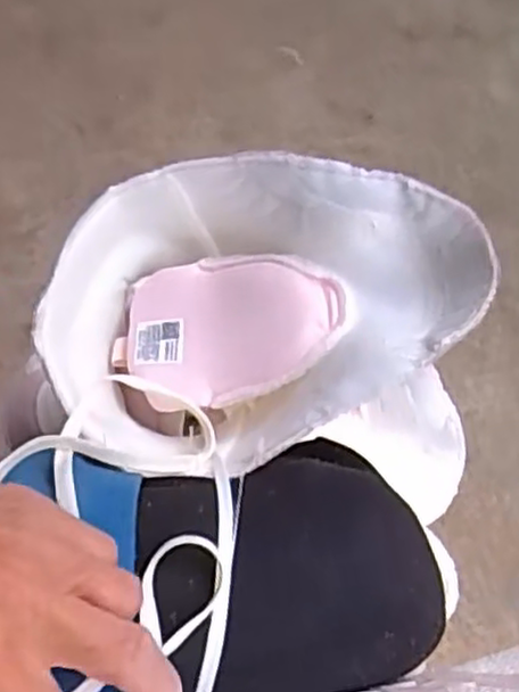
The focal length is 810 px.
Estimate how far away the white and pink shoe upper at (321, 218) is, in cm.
39.8
